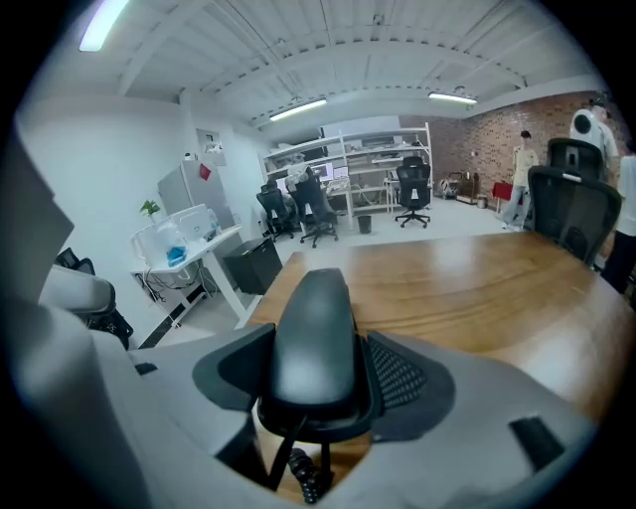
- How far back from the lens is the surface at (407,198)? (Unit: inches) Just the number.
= 74.0
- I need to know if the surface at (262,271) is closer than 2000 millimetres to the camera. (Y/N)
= Y
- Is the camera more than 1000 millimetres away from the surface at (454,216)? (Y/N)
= Y
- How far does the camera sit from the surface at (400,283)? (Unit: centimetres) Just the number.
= 25.1
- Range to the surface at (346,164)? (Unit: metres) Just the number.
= 2.624
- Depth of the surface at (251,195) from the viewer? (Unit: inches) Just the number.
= 103.1
